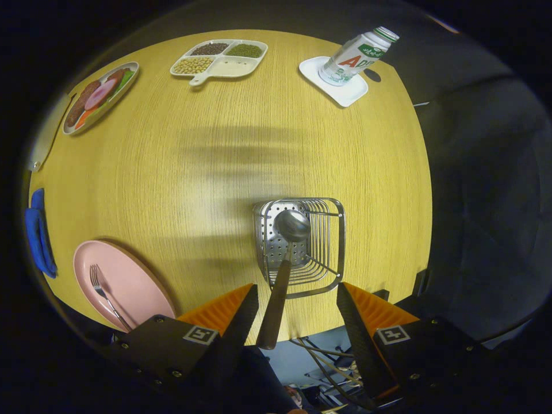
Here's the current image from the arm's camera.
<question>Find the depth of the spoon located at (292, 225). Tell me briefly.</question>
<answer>The estimated depth of the spoon located at (292, 225) from the camera is 244 mm.</answer>
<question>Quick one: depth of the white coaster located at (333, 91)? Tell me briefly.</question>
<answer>The range from the camera to the white coaster located at (333, 91) is 276 mm.</answer>
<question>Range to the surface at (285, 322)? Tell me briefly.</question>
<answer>Along the camera's viewing axis, the surface at (285, 322) is 261 mm out.</answer>
